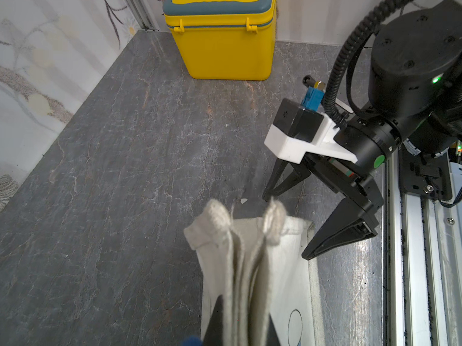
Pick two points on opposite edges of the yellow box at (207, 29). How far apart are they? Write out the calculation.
Real size ≈ 19.6 cm
Endpoints: (169, 28), (275, 31)
Size in pixels = √((275 − 169)² + (31 − 28)²) = 106 px
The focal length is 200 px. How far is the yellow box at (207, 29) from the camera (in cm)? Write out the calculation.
Depth = focal length × real size / size in pixels = 200 × 19.6 / 106 = 37.0 cm
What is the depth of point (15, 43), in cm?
40.1
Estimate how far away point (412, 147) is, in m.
0.34
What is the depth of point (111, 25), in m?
0.55
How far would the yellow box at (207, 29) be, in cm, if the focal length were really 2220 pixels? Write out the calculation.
Depth = focal length × real size / size in pixels = 2220 × 19.6 / 106 = 410.5 cm
